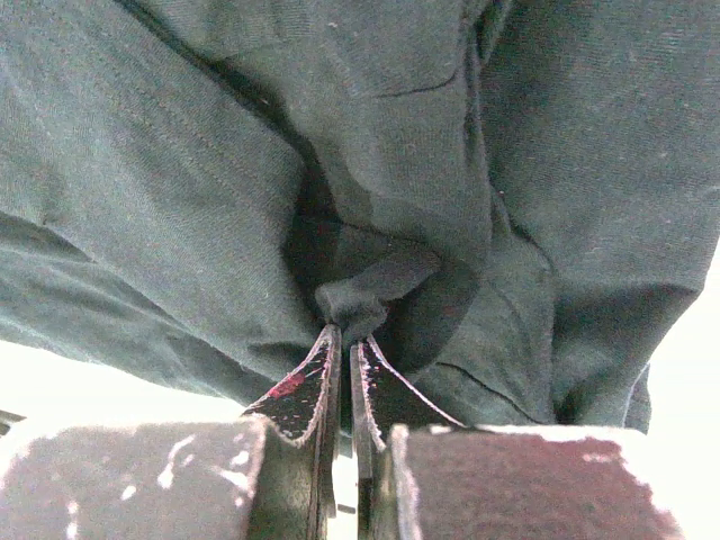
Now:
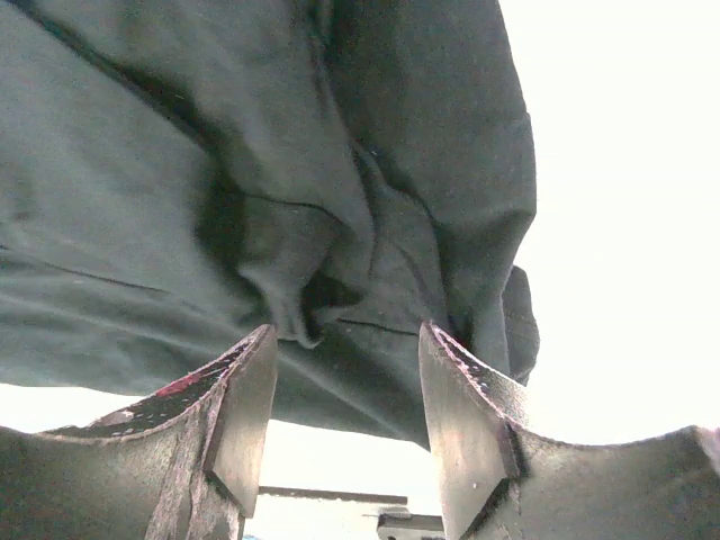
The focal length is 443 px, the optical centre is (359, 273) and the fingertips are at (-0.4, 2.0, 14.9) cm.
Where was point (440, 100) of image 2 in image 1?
[612, 147]
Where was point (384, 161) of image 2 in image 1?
[511, 200]
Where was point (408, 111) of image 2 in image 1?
[564, 151]
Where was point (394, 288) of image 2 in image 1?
[490, 338]
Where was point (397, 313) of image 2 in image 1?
[489, 366]
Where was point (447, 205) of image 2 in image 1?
[579, 263]
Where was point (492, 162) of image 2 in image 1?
[660, 227]
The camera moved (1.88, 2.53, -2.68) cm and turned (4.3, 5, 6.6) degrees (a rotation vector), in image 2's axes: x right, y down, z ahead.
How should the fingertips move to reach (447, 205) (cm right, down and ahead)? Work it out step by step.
In image 1: (579, 263)
Lens distortion: small
Corrected for the turn = (579, 263) rotated by (-4.3, -5, -6.6) degrees = (532, 274)
Parallax in x = 532 - 447 = 85 px
Pixels from centre = 532 - 359 = 173 px
Depth = (focal length * move right - pixels from centre * move ahead) / parallax = (443 * 1.88 - 173 * (-2.68)) / 85 = (832.84 - (-463.64)) / 85 = 1296.48 / 85 = 15.3 cm
Right of the camera = (x - centre x) * depth / focal length = (447 - 359) * 15.3 / 443 = 3.0 cm
Down from the camera = (y - centre y) * depth / focal length = (205 - 273) * 15.3 / 443 = -2.3 cm
Offset = (right, down, depth) - fingertips = (3.0, -2.3, 15.3) - (-0.4, 2.0, 14.9) = (3.4, -4.3, 0.4) cm
Between the fingers? no
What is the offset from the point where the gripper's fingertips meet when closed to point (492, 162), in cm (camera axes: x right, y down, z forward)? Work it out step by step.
In image 1: (660, 227)
Lens distortion: small
Corrected for the turn = (660, 227) rotated by (-4.3, -5, -6.6) degrees = (600, 232)
Parallax in x = 600 - 492 = 108 px
Pixels from centre = 600 - 359 = 241 px
Depth = (focal length * move right - pixels from centre * move ahead) / parallax = (443 * 1.88 - 241 * (-2.68)) / 108 = (832.84 - (-645.88)) / 108 = 1478.72 / 108 = 13.7 cm
Right of the camera = (x - centre x) * depth / focal length = (492 - 359) * 13.7 / 443 = 4.1 cm
Down from the camera = (y - centre y) * depth / focal length = (162 - 273) * 13.7 / 443 = -3.4 cm
Offset = (right, down, depth) - fingertips = (4.1, -3.4, 13.7) - (-0.4, 2.0, 14.9) = (4.5, -5.4, -1.2) cm
Between the fingers? no
